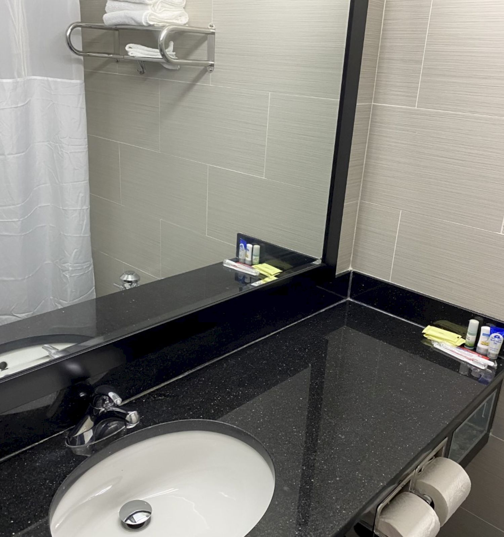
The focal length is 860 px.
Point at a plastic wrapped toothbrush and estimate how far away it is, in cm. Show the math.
Pixel: (465, 355)
Endpoints: (432, 342), (496, 367)
Size in pixels = sqrt((496 - 432)^2 + (367 - 342)^2) = 69 px
True size: about 15.1 cm
Depth = focal length * true size / size in pixels = 860 * 15.1 / 69 = 188.2 cm
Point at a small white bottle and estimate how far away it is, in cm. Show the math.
Pixel: (471, 334)
Endpoints: (469, 348), (474, 319)
Size in pixels = sqrt((474 - 469)^2 + (348 - 319)^2) = 29 px
True size: about 6.6 cm
Depth = focal length * true size / size in pixels = 860 * 6.6 / 29 = 195.7 cm
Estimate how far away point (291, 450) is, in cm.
156.1
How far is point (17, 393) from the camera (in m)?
1.466
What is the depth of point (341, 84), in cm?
191.6
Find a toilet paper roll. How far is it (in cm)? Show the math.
Pixel: (444, 486)
Endpoints: (436, 457), (451, 515)
Size in pixels = sqrt((451 - 436)^2 + (515 - 457)^2) = 60 px
True size: about 11.5 cm
Depth = focal length * true size / size in pixels = 860 * 11.5 / 60 = 164.8 cm
